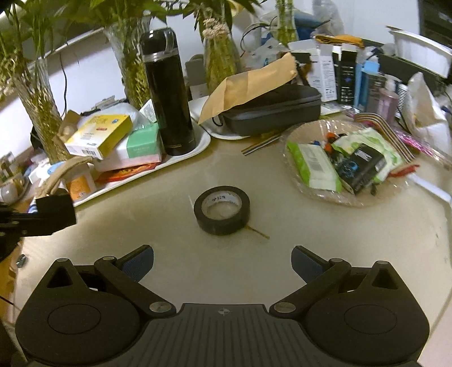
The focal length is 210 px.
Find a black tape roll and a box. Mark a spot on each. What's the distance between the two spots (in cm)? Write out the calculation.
Black tape roll: pixel (229, 194), depth ≈ 28.5 cm
Box: pixel (102, 131), depth ≈ 32.2 cm
Difference across the image ≈ 25.0 cm
Depth difference = 32.2 - 28.5 = 3.7 cm
Distance = sqrt(difference across the image^2 + depth difference^2) = sqrt(25.0^2 + 3.7^2) = 25.3 cm
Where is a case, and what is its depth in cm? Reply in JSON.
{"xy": [289, 105], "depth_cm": 34.8}
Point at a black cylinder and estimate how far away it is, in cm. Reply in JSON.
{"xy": [159, 43], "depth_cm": 25.2}
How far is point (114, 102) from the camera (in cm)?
72.7
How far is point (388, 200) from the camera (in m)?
0.25
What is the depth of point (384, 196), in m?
0.24
